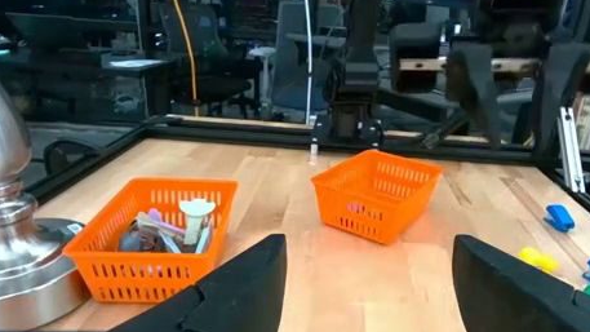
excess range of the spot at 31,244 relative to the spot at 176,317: 0.29 meters
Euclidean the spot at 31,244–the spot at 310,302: 0.24 meters
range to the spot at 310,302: 0.37 meters
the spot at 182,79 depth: 2.59 meters
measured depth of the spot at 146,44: 2.95 meters
